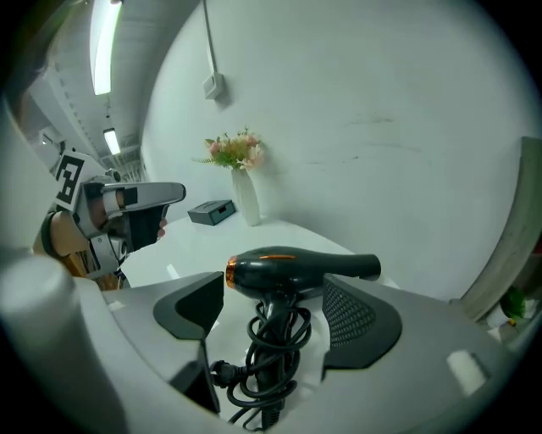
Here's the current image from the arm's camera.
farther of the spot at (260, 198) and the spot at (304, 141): The spot at (260, 198).
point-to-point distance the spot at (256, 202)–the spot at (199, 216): 14 inches.
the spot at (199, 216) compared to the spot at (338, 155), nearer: The spot at (338, 155).
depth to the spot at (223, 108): 16 inches.
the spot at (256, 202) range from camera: 17 inches.
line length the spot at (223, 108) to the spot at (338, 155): 19 inches.
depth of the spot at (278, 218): 20 inches.
